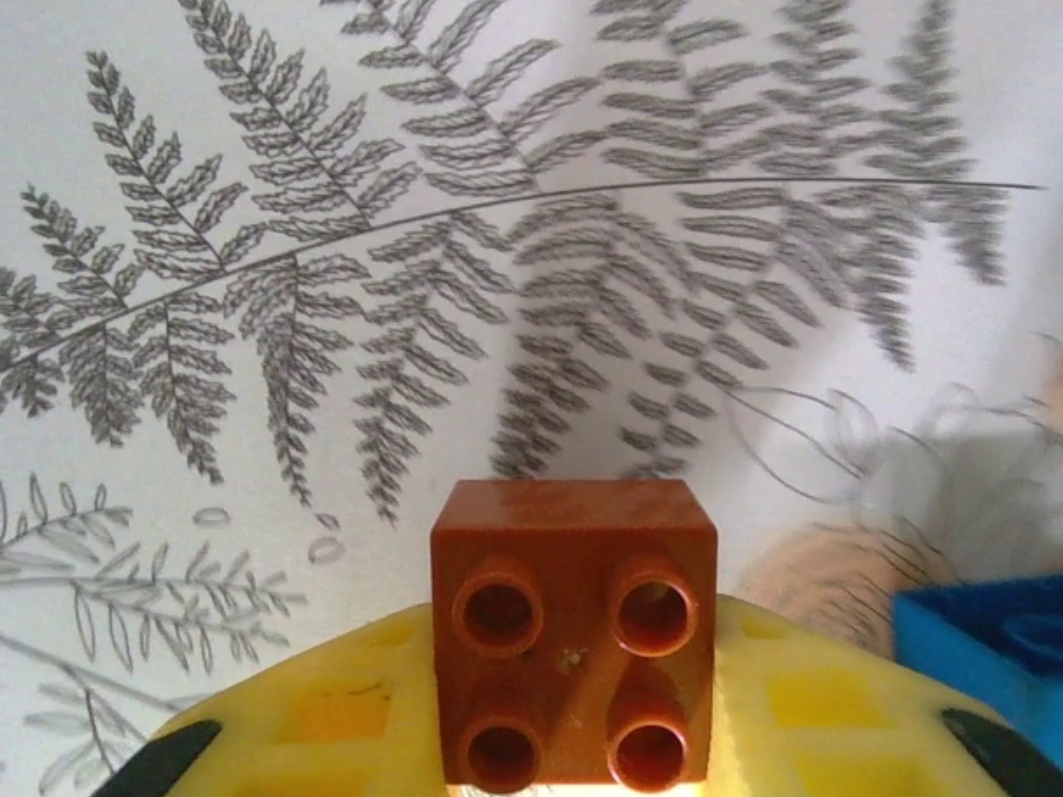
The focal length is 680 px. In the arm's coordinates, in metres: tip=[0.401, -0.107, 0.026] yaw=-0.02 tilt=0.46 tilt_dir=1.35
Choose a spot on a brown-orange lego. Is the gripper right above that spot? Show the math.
Brown-orange lego: at (573, 631)
Where the gripper would land: (579, 639)
Error right in the picture ≈ -0.002 m
Error up in the picture ≈ 0.008 m
Picture right, in the arm's axes = (cos(yaw), sin(yaw)) = (cos(-0.02), sin(-0.02)) = (1.000, -0.020)
Picture up, in the arm's axes = (-sin(yaw), cos(yaw)) = (0.020, 1.000)
Move = error right · picture right + error up · picture up = -0.002 · (1.000, -0.020) + 0.008 · (0.020, 1.000) = (-0.002, 0.008) m
New position = tip + move = (0.401, -0.107) + (-0.002, 0.008) = (0.399, -0.099) m
Distance to move = √((-0.002)² + 0.008²) = 0.008 m
Lined up (within 0.02 m)? 0.008 < 0.02, so yes
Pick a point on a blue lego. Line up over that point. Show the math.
Blue lego: at (1025, 643)
Where the gripper would land: (579, 639)
Error right in the picture ≈ 0.059 m
Error up in the picture ≈ -0.001 m
Picture right, in the arm's axes = (cos(yaw), sin(yaw)) = (cos(-0.02), sin(-0.02)) = (1.000, -0.020)
Picture up, in the arm's axes = (-sin(yaw), cos(yaw)) = (0.020, 1.000)
Move = error right · picture right + error up · picture up = 0.059 · (1.000, -0.020) + (-0.001) · (0.020, 1.000) = (0.059, -0.002) m
New position = tip + move = (0.401, -0.107) + (0.059, -0.002) = (0.460, -0.109) m
Distance to move = √(0.059² + (-0.002)²) = 0.059 m
Already lined up (within 0.02 m)? 0.059 ≥ 0.02, so no
